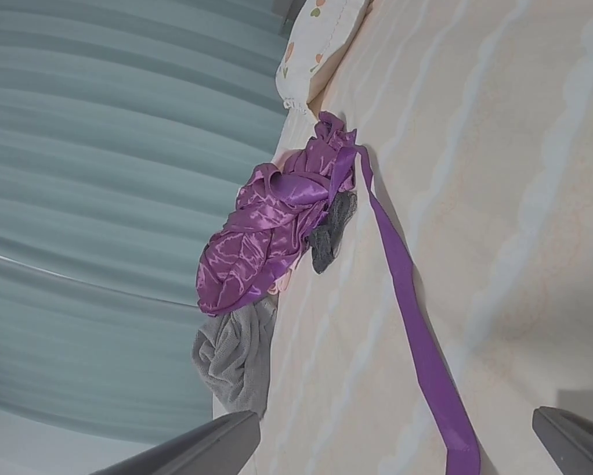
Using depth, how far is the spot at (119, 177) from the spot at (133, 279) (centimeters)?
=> 57.6
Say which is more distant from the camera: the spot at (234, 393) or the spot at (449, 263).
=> spot at (234, 393)
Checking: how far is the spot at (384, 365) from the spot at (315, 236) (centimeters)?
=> 17.3
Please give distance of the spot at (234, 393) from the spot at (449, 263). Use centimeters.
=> 41.2
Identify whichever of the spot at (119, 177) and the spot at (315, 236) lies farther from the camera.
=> spot at (119, 177)
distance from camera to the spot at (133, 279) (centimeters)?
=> 173.3
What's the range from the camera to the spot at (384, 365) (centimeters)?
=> 17.1
